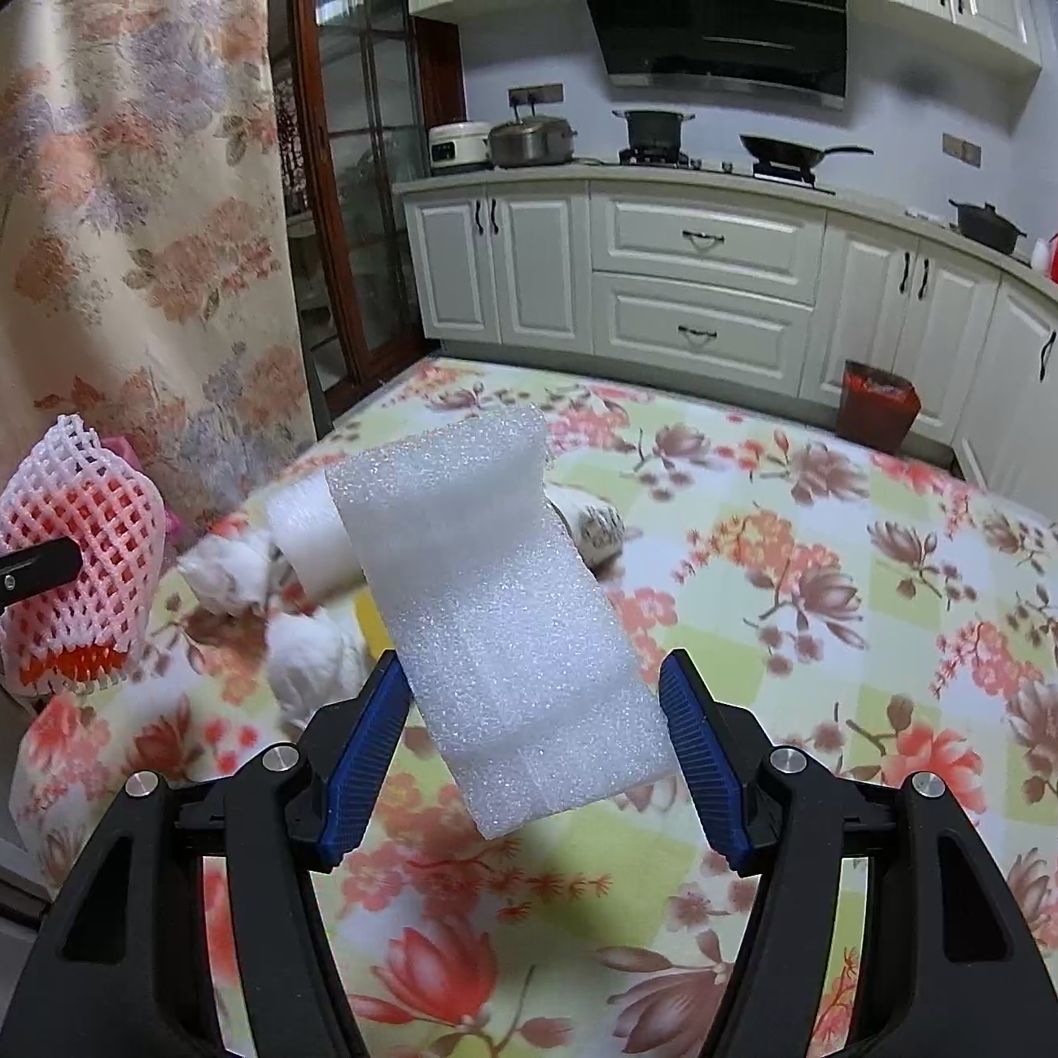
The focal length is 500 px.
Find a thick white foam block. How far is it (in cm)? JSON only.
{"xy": [538, 706], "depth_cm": 10.3}
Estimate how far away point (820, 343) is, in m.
1.289
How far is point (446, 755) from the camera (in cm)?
10.1
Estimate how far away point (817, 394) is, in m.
1.395
